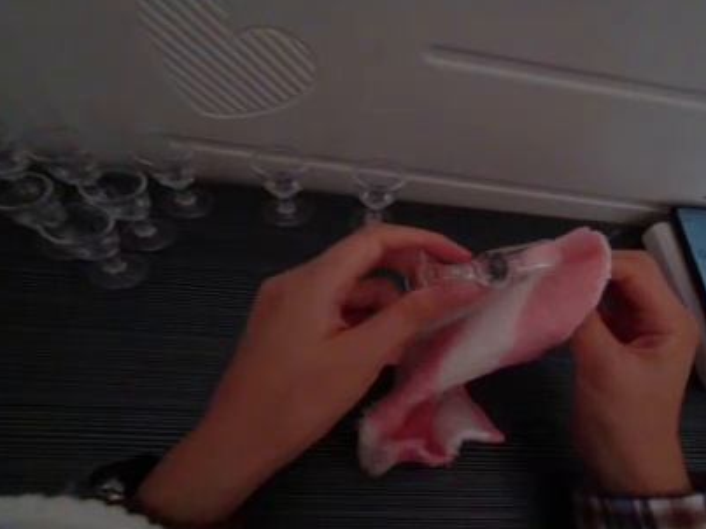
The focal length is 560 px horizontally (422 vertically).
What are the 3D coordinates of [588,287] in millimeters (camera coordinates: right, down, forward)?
(88, 11, 196)

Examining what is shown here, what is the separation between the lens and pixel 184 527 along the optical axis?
7.42 inches

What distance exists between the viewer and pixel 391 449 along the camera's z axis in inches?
9.19

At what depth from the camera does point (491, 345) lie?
0.700 ft

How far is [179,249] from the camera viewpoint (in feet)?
1.138

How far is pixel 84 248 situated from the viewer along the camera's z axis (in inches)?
11.98

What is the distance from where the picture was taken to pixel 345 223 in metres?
0.365

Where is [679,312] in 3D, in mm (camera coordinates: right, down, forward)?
(133, 26, 206)

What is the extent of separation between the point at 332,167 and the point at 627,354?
8.07 inches

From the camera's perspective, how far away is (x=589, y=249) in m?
0.203

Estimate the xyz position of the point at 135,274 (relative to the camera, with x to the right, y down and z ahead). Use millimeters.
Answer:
(-117, 8, 334)

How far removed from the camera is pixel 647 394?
0.200 metres

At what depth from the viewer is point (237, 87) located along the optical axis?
11.99 inches
